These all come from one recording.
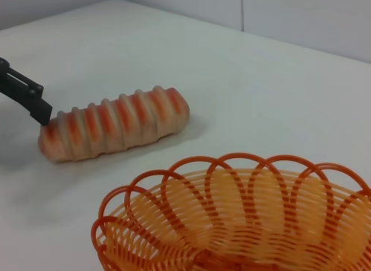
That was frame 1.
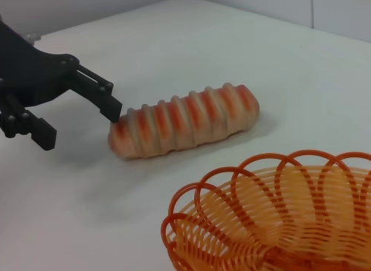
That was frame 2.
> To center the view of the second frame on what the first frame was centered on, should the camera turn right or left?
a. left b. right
b.
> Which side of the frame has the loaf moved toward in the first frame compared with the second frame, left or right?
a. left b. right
a.
